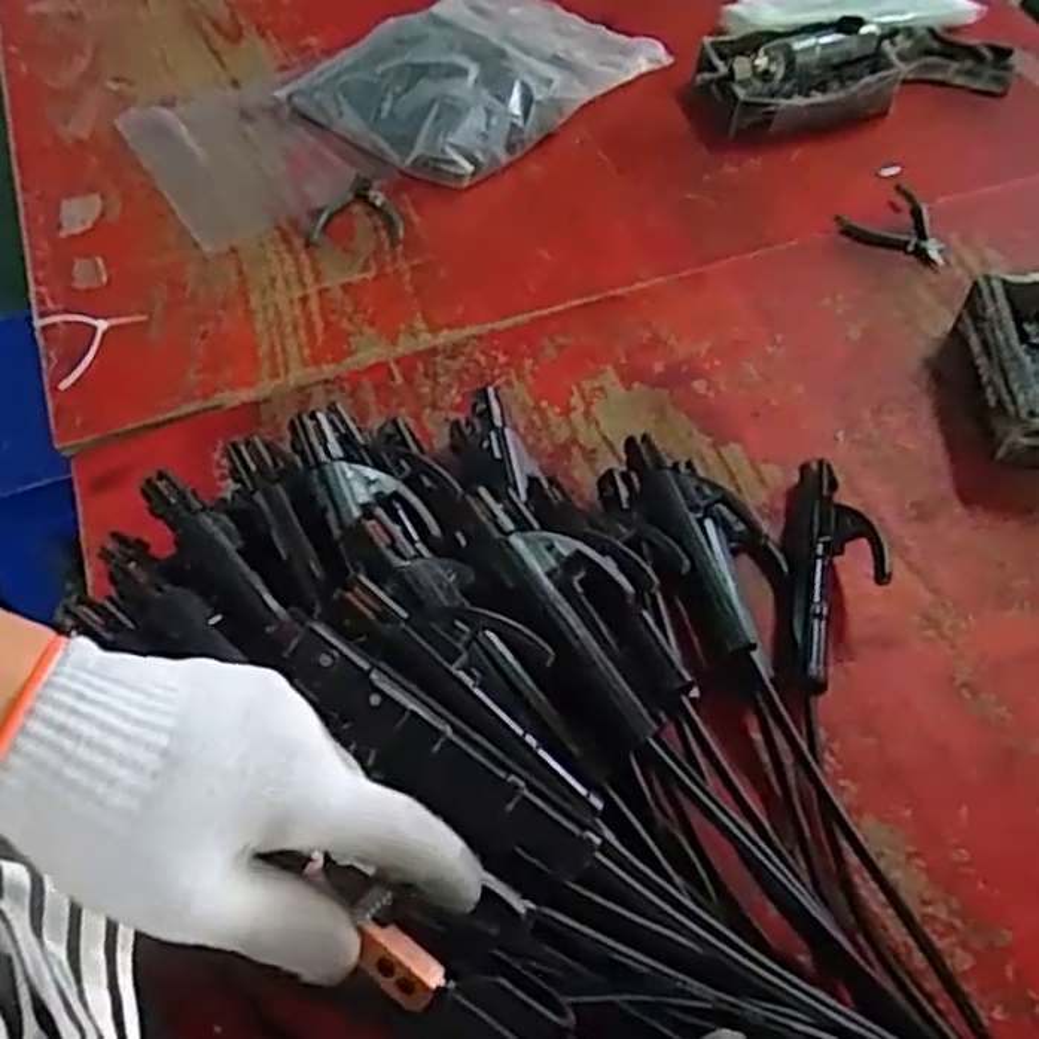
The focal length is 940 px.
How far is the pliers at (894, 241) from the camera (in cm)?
95.1
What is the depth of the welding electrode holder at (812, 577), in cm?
71.3
